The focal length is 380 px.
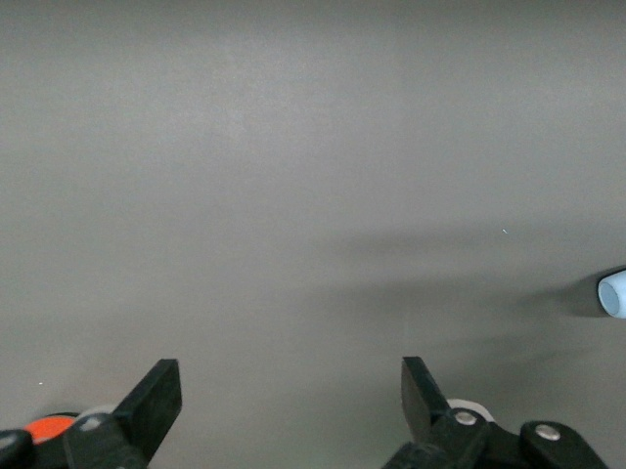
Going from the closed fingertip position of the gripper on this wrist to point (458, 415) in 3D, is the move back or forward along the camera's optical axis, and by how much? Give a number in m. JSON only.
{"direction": "back", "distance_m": 0.058}

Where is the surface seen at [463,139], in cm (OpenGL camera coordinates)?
(19.1, 12.9, -49.0)

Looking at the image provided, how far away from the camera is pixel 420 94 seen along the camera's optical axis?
1.572ft

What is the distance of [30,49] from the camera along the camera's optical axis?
0.478 metres

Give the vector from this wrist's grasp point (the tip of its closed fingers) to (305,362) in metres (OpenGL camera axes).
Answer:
(-0.005, -0.121, -0.399)

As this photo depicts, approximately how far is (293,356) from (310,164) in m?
0.280

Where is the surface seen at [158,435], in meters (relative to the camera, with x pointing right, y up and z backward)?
(-0.054, -0.068, -0.130)

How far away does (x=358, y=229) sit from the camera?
0.518 m

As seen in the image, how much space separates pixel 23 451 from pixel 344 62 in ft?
1.573

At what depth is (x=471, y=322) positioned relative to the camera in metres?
0.544

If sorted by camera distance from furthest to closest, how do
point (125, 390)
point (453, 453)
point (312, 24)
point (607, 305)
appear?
point (125, 390)
point (607, 305)
point (312, 24)
point (453, 453)

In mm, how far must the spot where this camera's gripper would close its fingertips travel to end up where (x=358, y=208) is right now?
369

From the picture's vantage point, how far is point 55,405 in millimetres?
590

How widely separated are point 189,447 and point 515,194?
62.0 cm

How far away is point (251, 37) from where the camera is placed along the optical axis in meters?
0.469

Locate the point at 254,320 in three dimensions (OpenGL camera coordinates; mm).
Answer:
(-89, -120, -551)

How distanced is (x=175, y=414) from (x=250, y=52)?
0.446m

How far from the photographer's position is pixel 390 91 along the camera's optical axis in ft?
1.572

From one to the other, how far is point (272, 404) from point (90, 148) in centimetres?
45.0

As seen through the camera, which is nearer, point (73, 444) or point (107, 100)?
point (73, 444)

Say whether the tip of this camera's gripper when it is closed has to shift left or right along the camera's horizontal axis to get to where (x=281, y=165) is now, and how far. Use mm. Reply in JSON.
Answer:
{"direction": "left", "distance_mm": 36}

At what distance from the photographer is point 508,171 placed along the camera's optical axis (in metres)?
0.497

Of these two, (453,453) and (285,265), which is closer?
(453,453)

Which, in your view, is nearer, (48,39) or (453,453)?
(453,453)

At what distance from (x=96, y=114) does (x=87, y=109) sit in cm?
1.3

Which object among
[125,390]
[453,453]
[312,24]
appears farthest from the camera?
[125,390]

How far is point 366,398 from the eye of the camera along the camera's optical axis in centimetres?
57.4
